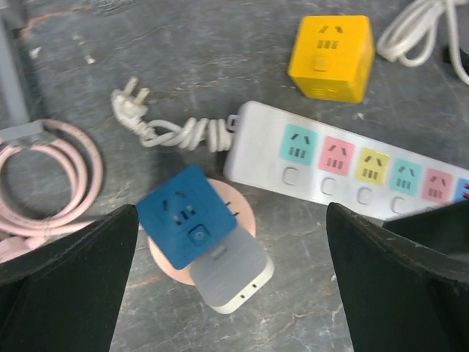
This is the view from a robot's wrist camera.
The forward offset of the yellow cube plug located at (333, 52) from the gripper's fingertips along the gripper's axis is 17.9 cm.
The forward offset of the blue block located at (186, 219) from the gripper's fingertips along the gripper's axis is 4.6 cm.
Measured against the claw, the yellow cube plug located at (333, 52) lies right.
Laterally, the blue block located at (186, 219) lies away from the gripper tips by 3.4 cm to the left.
